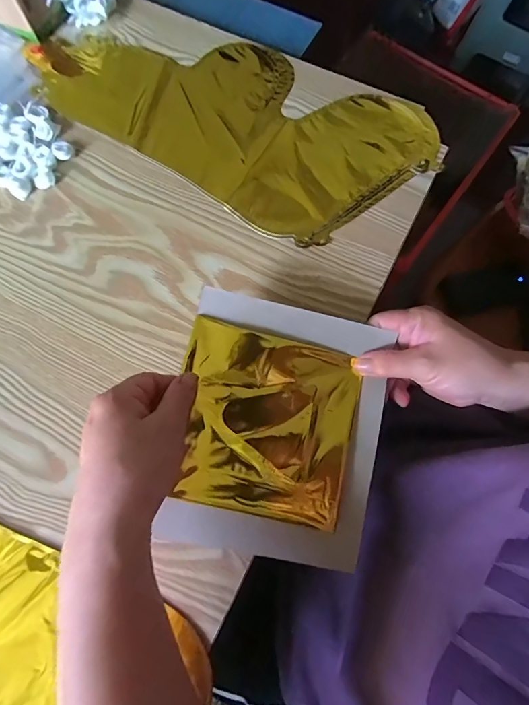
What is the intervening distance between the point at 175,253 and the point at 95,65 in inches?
10.96

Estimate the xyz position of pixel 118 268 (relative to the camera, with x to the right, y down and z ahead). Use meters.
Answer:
(-0.138, -0.080, 0.381)

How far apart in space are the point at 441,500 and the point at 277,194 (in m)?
0.309

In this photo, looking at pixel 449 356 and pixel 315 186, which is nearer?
pixel 449 356

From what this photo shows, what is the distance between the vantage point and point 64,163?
416 mm

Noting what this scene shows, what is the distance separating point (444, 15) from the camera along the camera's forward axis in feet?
5.014

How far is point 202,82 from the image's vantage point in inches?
17.27

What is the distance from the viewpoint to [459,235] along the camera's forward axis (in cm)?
81.2

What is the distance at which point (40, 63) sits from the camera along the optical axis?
45.9 cm

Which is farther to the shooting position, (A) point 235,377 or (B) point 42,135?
(B) point 42,135

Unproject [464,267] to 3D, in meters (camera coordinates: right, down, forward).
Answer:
(0.407, -0.173, 0.796)

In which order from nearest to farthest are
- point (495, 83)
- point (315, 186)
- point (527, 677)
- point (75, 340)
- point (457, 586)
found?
point (527, 677) < point (457, 586) < point (75, 340) < point (315, 186) < point (495, 83)

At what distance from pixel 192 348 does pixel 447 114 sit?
829 millimetres

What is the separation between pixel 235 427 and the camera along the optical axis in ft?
1.004

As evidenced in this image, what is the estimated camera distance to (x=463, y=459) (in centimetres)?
29.1

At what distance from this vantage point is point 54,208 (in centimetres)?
40.2

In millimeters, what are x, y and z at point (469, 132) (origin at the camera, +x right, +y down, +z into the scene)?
(432, -464, 816)

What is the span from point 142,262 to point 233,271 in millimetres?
88

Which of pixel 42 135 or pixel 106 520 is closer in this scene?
pixel 106 520

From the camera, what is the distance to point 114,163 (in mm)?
418

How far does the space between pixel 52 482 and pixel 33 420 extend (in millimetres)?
55

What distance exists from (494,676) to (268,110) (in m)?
0.496

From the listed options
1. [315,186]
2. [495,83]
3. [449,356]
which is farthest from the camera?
[495,83]
